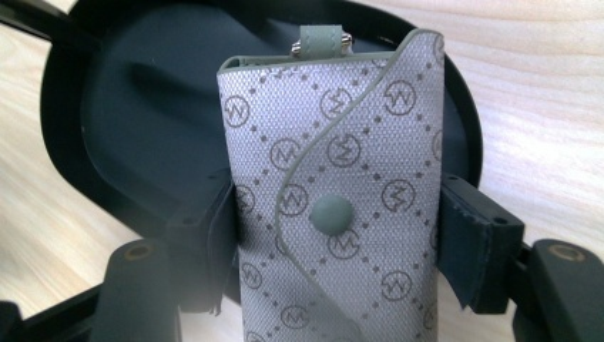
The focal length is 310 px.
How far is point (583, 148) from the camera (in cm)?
12.6
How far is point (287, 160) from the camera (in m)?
0.079
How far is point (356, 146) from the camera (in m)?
0.076
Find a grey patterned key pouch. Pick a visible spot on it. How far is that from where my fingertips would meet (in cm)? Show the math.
Where the fingertips would meet: pixel (326, 188), depth ≈ 11.2 cm
Grey patterned key pouch: pixel (332, 111), depth ≈ 7.6 cm
Forward = object depth − fingertip depth = 7.6 − 11.2 = -3.6 cm
Right of the fingertips ≈ -0.1 cm
Down from the fingertips ≈ -2.1 cm
Total distance = √(forward² + right² + down²) = √((-3.6)² + (-0.1)² + (-2.1)²) = 4.2 cm
